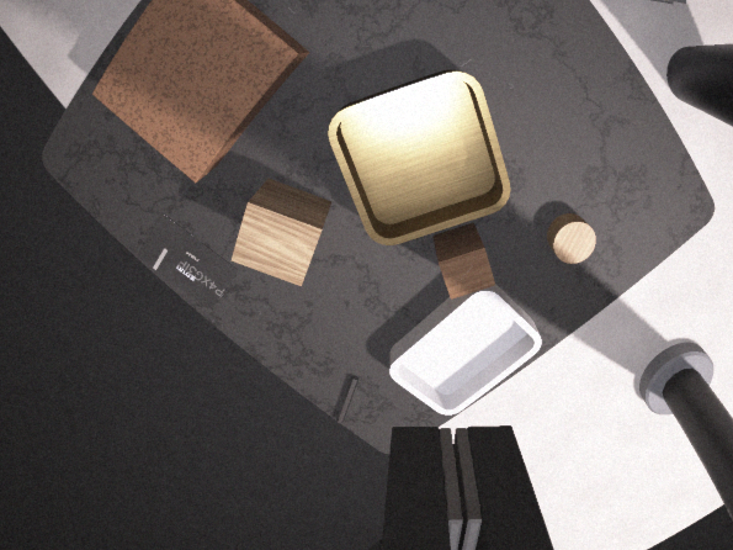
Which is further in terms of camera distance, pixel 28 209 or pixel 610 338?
pixel 28 209

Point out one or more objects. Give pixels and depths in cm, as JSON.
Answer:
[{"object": "block", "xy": [463, 260], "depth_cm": 35.9}, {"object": "box", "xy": [197, 72], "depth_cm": 30.7}, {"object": "cylinder", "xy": [571, 238], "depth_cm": 38.1}, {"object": "tray", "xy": [420, 157], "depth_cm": 37.5}]

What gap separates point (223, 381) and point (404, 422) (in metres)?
1.253

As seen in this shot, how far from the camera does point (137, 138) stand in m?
0.379

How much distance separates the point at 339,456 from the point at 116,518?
135.6 cm

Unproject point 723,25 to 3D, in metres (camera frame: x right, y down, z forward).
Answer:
(0.301, -0.217, 0.304)

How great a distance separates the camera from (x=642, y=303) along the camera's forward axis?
0.429 m

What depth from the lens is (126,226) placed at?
0.416 meters

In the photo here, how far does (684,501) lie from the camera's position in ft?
1.896

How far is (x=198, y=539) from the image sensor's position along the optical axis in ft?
6.901

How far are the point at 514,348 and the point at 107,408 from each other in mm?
1792

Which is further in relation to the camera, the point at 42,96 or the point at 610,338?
the point at 42,96

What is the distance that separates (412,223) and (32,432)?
2291mm

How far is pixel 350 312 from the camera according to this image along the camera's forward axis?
1.459ft

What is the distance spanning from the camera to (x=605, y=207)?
38.8cm

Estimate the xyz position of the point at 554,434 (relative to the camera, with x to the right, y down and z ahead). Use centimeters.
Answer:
(21.1, 18.2, 50.9)

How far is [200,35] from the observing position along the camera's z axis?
11.63 inches
